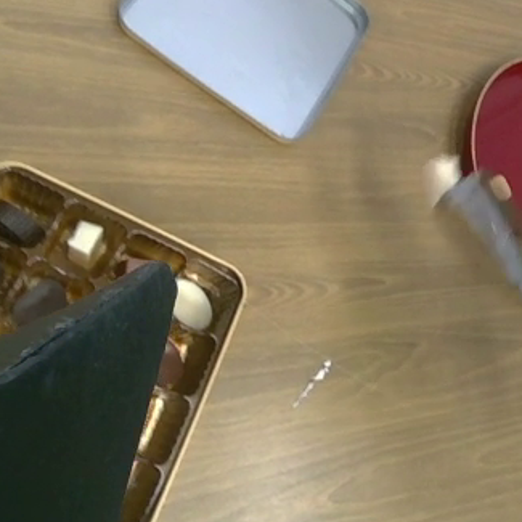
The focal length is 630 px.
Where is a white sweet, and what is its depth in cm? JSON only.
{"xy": [85, 243], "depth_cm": 41.1}
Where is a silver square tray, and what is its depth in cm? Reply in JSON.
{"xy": [232, 4], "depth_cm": 56.9}
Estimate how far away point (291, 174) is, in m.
0.55
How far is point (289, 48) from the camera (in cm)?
58.5
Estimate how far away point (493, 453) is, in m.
0.57
